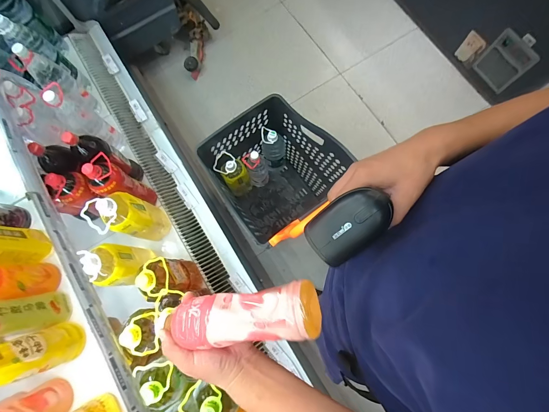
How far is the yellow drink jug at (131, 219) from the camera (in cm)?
86.8
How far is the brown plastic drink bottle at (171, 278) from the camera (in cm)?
82.3
